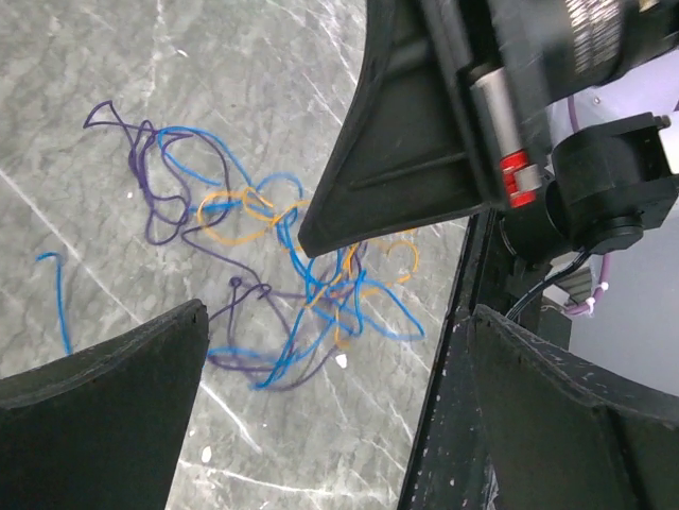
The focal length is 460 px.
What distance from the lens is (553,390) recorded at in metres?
0.082

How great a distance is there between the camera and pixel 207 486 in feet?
0.880

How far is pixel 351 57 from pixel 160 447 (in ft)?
1.315

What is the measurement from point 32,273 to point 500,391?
10.60 inches

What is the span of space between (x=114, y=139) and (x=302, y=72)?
0.558 feet

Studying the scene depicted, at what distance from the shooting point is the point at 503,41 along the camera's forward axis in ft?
0.461

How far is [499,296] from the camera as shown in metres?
0.396

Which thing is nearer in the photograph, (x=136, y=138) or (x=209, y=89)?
(x=136, y=138)

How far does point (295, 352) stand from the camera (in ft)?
1.038

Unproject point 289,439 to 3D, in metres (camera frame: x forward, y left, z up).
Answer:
(0.295, 0.032, -0.119)

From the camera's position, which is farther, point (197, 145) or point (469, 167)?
point (197, 145)

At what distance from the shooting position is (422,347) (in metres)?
0.358

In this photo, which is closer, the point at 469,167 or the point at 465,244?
the point at 469,167

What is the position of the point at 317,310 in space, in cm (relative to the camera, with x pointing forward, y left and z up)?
(33.3, 1.5, -4.0)

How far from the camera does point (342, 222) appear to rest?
0.636 ft

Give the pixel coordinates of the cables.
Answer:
(268,266)

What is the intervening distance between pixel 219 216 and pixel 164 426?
0.227m

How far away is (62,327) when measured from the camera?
266 mm
